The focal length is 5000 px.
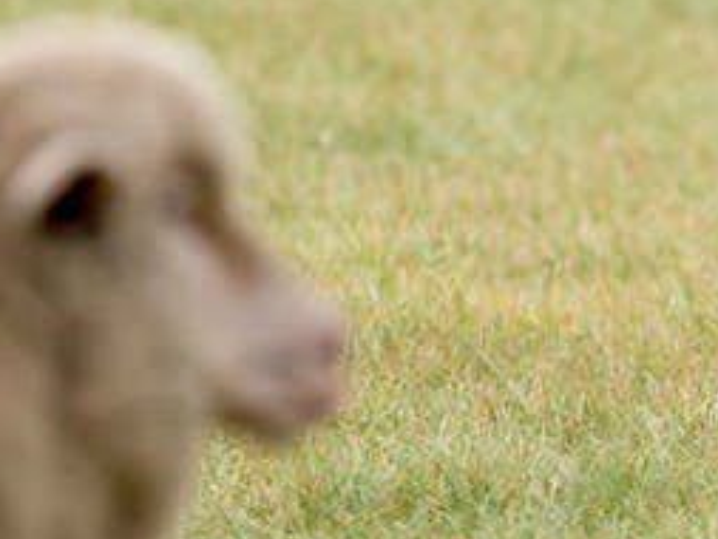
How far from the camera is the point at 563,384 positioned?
1268 cm

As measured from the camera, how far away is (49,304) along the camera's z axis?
555cm

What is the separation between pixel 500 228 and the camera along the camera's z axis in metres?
16.1

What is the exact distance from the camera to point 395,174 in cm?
1751

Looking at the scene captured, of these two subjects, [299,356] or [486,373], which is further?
[486,373]

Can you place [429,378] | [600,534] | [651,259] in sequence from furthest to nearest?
[651,259]
[429,378]
[600,534]

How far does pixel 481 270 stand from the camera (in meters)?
15.1

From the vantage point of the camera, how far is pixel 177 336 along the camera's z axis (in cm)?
568

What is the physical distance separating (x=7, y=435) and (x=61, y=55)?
19.3 inches

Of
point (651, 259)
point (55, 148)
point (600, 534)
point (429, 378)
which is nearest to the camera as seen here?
point (55, 148)

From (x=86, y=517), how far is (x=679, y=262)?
989 centimetres

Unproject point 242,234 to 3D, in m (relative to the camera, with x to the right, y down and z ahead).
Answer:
(-0.14, -0.04, 5.88)

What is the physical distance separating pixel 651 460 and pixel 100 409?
5643 millimetres

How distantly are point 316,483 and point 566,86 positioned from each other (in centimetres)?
1043

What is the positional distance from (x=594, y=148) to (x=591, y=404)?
260 inches

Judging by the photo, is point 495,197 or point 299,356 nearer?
point 299,356

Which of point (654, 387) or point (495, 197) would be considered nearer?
point (654, 387)

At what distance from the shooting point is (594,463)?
11.2 m

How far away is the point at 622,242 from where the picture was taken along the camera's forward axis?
15902mm

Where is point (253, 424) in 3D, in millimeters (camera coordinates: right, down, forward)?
(-123, 181, 5854)

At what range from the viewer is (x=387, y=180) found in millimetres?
17225

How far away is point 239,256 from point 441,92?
14593 millimetres

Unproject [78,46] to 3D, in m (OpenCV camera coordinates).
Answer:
(-0.32, -0.26, 5.75)
